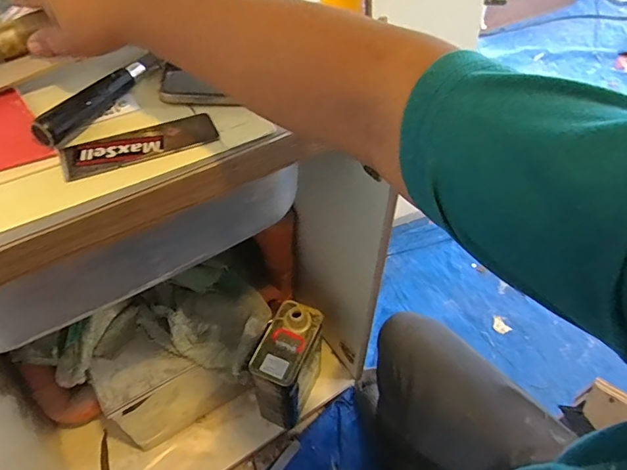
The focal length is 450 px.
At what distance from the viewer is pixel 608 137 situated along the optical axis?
0.20 metres

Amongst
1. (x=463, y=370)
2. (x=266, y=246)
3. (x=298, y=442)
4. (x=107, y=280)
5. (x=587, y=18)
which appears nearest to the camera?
(x=107, y=280)

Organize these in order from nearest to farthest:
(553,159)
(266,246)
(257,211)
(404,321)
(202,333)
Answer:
1. (553,159)
2. (257,211)
3. (404,321)
4. (202,333)
5. (266,246)

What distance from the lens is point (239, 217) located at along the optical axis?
500mm

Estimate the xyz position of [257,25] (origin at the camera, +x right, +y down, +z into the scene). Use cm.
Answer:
(-3.5, -13.2, 28.4)

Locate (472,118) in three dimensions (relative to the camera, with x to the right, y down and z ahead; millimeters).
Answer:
(81, -59, 229)

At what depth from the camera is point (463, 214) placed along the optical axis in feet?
0.80

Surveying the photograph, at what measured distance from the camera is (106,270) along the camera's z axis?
0.45 metres

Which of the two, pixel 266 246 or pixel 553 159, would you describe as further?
pixel 266 246

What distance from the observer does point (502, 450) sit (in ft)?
1.71

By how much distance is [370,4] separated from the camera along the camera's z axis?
1.04 meters

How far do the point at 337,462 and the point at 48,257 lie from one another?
86.8cm

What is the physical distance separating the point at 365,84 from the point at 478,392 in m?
0.47

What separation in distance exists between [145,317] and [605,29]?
247.5 centimetres

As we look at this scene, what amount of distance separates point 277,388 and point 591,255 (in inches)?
28.17

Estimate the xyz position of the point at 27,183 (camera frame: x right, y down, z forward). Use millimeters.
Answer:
(-234, -42, 369)

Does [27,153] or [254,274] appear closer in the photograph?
[27,153]

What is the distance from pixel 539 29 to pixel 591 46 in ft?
0.84

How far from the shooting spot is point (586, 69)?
2057 mm

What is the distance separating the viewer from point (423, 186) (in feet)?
0.83

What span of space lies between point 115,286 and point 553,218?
0.41m

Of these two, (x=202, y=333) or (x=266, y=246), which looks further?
(x=266, y=246)

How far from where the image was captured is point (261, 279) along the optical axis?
37.80 inches
